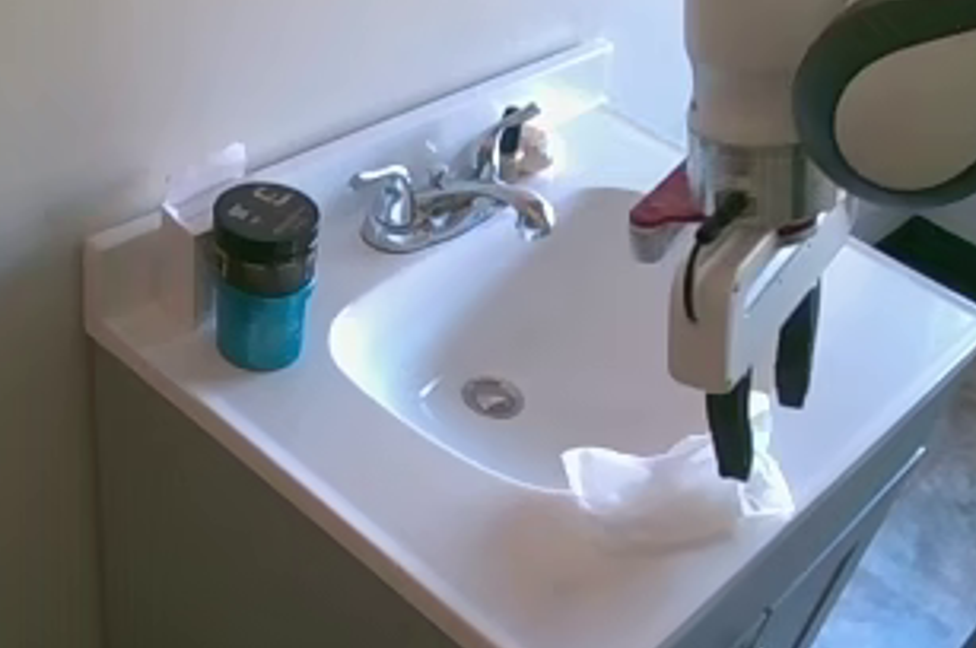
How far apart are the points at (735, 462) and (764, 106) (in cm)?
22.7
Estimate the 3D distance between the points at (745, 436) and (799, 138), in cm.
18.6
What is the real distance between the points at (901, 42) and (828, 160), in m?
0.063
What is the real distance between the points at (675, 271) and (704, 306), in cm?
2.5
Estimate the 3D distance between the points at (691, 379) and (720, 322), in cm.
4.1
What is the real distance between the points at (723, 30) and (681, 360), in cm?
17.4
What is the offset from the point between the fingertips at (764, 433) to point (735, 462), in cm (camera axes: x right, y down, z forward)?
-2.9, 1.7, -3.9
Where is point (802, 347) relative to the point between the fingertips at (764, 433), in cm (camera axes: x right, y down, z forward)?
2.3, -5.5, -0.6
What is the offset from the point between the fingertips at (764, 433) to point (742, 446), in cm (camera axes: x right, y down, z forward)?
-2.9, 0.7, -5.3
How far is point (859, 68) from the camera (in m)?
0.538
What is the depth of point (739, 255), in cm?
67.3
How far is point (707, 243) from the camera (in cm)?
65.9
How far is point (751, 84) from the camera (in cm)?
64.3
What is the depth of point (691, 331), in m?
0.680
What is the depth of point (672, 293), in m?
0.680
